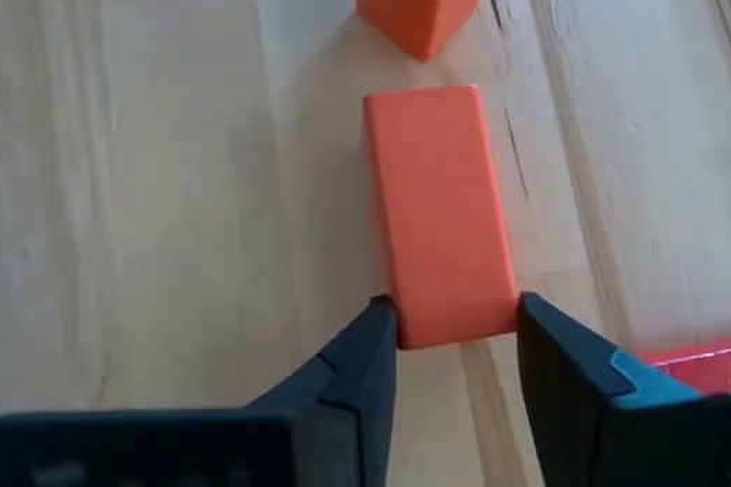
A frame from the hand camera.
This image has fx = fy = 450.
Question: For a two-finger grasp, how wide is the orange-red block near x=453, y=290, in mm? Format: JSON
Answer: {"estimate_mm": 28}

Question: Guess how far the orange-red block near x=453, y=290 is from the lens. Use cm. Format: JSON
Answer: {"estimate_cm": 10.0}

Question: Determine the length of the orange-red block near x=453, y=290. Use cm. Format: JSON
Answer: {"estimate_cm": 5.9}

